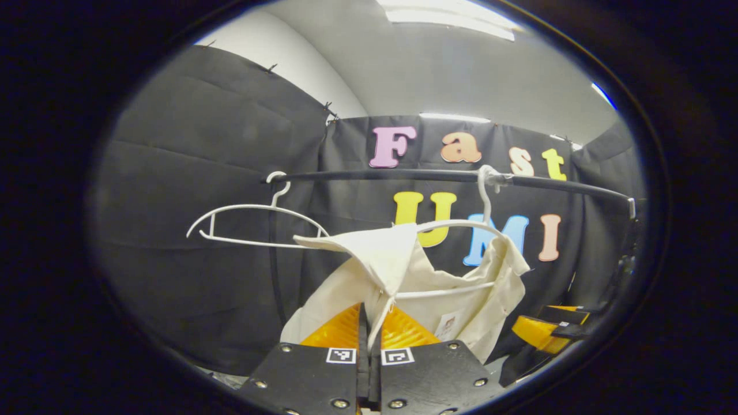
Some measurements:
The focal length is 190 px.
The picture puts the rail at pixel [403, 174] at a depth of eleven inches.
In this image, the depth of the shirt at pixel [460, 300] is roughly seven inches.
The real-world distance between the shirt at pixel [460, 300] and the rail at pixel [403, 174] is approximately nine inches.
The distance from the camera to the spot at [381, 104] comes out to one hundred inches.
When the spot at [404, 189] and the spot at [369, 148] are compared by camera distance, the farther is the spot at [369, 148].
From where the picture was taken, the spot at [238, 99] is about twenty-four inches away.
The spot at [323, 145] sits fifty-four inches from the camera.
